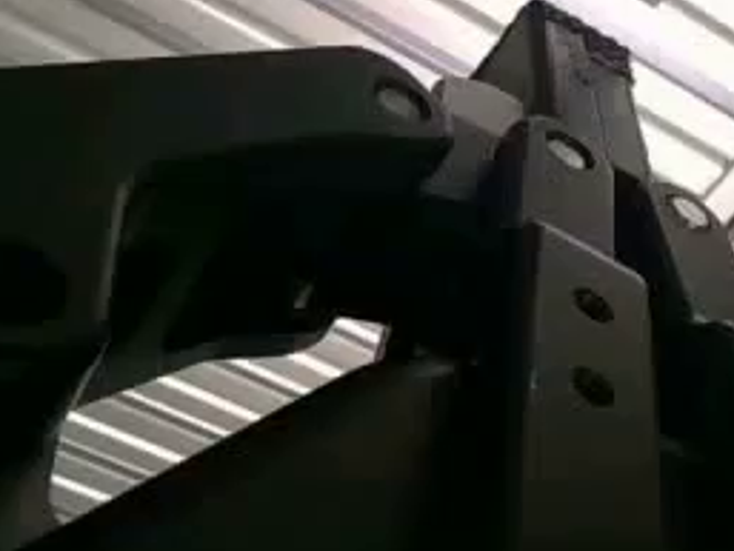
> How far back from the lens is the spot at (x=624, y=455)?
3.1 inches
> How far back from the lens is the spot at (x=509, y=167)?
4.2 inches
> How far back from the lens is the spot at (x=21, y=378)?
2.7 inches
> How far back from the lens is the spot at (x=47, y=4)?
14.5 inches
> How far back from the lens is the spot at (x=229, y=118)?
3.7 inches
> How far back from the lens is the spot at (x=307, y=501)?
2.9 inches
